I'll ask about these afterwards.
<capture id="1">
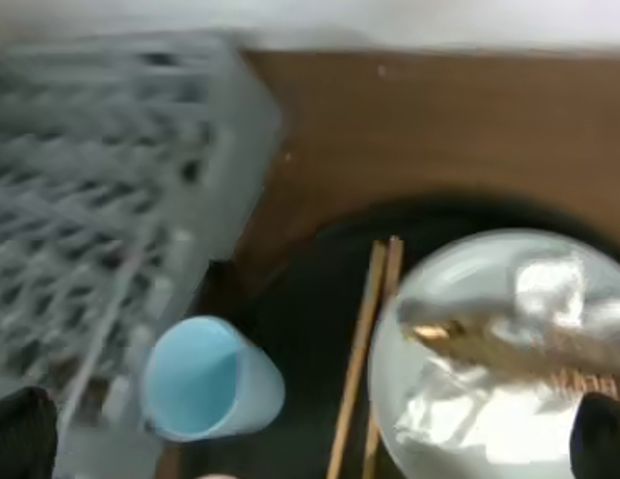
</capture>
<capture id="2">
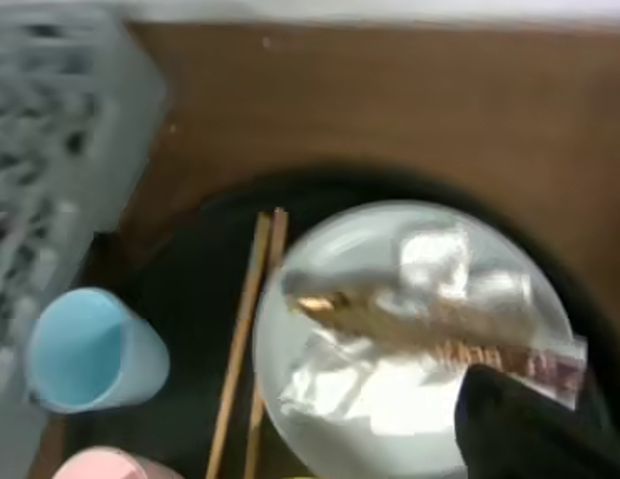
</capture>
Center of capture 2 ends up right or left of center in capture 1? Right
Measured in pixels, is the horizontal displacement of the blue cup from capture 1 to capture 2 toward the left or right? Left
